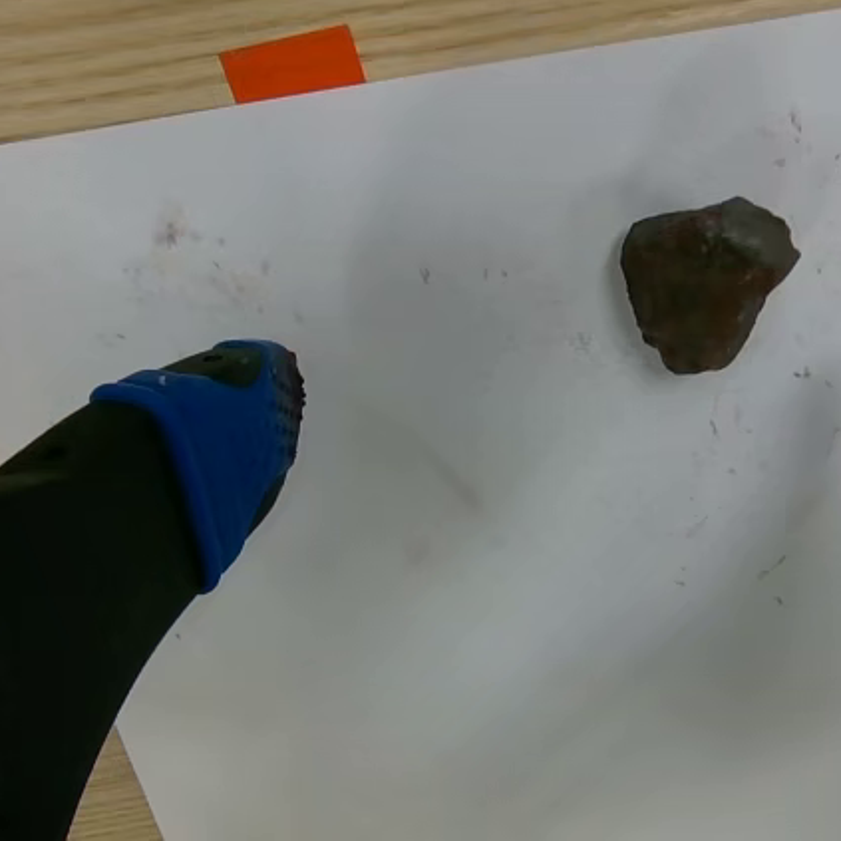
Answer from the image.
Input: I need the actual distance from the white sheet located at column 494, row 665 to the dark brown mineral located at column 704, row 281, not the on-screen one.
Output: 9.2 cm.
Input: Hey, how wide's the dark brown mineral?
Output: 2.6 cm.
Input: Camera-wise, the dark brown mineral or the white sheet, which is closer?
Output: The dark brown mineral.
